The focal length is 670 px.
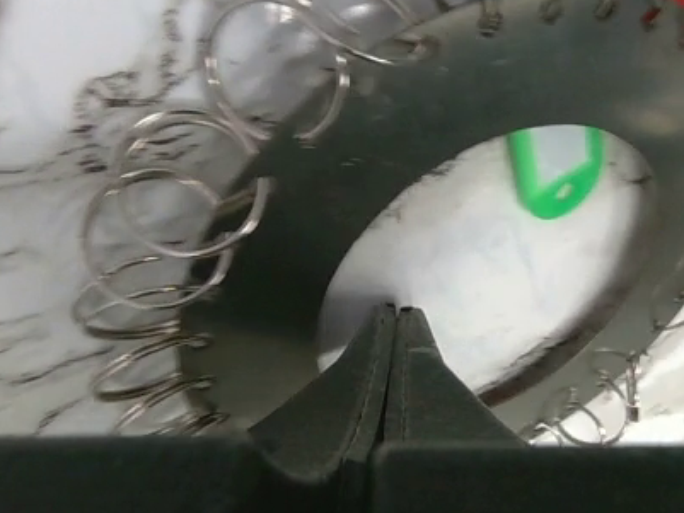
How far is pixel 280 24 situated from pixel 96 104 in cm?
3.1

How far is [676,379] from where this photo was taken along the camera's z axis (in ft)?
0.73

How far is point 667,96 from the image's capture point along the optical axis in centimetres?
12.7

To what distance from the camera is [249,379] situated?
0.14 metres

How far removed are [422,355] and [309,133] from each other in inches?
1.60

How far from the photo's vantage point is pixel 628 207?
0.16 metres

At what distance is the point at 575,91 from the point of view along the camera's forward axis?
11.8 centimetres

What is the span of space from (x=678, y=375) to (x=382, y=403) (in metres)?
0.17

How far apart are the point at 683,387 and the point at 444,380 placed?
0.564ft

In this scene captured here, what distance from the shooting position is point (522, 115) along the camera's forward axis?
0.386 ft

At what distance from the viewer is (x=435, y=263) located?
0.15 m

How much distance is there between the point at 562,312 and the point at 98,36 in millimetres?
131

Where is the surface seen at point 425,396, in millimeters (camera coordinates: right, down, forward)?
(12, 19, 93)

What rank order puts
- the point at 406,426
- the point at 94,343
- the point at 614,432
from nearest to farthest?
1. the point at 406,426
2. the point at 94,343
3. the point at 614,432

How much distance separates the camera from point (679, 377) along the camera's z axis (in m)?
0.22

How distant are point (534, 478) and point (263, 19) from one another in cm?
9.2

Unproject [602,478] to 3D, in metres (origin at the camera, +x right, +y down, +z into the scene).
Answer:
(0.013, 0.011, 0.031)

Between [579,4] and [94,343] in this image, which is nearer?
[579,4]

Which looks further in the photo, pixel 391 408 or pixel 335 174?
pixel 335 174

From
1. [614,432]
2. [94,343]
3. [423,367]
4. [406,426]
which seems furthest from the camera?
[614,432]

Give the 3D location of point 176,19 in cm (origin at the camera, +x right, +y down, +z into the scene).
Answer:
(-2.4, -3.5, 10.2)

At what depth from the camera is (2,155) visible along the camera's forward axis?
0.10 m

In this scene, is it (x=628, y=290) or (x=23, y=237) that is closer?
(x=23, y=237)
